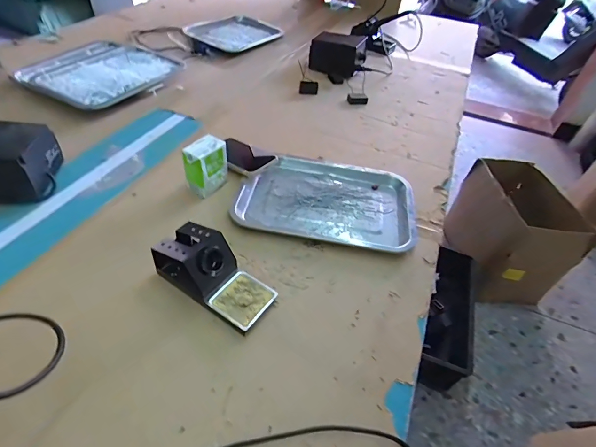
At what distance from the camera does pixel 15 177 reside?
1.788ft

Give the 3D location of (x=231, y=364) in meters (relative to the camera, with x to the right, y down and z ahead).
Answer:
(-0.080, 0.170, 0.436)

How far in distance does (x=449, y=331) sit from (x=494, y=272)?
1.085 ft

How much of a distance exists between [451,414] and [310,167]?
3.157 feet

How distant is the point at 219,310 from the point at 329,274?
6.62 inches

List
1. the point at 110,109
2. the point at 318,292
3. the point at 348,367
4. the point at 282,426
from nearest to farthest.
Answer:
1. the point at 282,426
2. the point at 348,367
3. the point at 318,292
4. the point at 110,109

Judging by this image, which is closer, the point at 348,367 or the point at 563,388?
the point at 348,367

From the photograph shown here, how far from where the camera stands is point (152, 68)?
892mm

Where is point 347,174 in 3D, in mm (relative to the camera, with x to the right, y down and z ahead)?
(95, -94, 699)

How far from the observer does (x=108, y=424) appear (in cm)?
37.5

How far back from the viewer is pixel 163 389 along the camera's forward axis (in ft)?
1.341

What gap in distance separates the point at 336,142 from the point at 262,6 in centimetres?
99.3

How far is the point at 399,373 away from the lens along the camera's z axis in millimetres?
442

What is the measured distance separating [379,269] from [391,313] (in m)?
0.075

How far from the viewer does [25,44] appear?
1.008m

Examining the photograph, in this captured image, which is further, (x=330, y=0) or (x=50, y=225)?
(x=330, y=0)

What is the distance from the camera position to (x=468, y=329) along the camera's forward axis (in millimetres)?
1211

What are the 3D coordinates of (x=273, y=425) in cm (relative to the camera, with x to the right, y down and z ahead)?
(-2.6, 21.9, 39.1)

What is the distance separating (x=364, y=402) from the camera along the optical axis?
415mm

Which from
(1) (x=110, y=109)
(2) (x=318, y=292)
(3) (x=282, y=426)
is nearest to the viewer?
(3) (x=282, y=426)

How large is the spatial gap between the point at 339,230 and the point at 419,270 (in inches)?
5.58

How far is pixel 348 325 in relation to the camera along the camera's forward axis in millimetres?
487

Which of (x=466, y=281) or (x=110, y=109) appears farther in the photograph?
(x=466, y=281)
